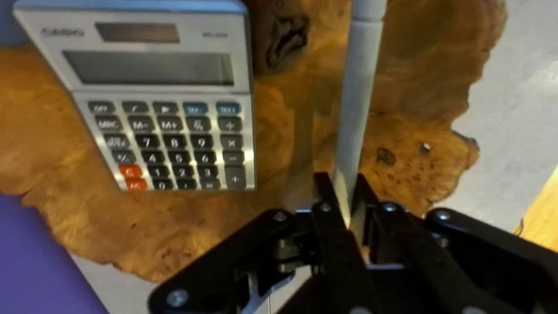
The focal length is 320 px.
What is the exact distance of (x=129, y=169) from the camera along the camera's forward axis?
21.1 cm

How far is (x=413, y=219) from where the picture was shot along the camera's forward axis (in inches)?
4.98

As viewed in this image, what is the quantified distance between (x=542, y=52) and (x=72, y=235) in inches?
13.43

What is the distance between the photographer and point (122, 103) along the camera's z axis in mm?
172

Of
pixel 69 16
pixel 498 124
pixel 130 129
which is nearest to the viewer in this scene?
pixel 69 16

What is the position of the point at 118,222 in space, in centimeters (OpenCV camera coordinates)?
(-12.5, 4.9, 24.6)

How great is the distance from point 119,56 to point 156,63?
17 millimetres

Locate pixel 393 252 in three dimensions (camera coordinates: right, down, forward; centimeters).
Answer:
(3.7, 3.1, 10.5)

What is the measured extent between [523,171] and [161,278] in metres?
0.295

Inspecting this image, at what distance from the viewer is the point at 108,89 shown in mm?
165

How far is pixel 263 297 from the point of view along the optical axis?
0.373 feet

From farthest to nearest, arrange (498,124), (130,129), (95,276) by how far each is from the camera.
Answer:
(95,276), (498,124), (130,129)

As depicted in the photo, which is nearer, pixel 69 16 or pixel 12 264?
pixel 69 16

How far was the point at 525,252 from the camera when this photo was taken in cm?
9.9

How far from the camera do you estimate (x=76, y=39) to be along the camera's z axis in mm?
143

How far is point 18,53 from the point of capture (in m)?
0.174

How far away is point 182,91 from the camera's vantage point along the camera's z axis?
0.168 metres

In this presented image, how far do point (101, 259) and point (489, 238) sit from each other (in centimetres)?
26.2

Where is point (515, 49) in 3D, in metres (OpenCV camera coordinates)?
(0.142, -0.066, 0.193)

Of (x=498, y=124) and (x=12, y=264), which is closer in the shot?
(x=498, y=124)

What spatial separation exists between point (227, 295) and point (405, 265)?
52mm

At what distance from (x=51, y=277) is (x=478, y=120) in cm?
43.3
